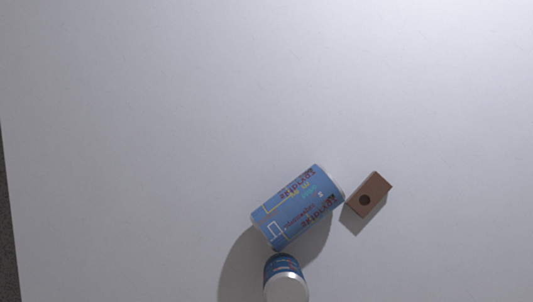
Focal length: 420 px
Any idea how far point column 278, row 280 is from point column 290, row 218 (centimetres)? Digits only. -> 9.4
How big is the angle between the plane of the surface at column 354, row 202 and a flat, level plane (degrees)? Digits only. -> 0
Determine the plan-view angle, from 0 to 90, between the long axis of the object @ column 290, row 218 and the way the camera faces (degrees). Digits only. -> 51
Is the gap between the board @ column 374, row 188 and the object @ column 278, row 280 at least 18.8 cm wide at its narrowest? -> No
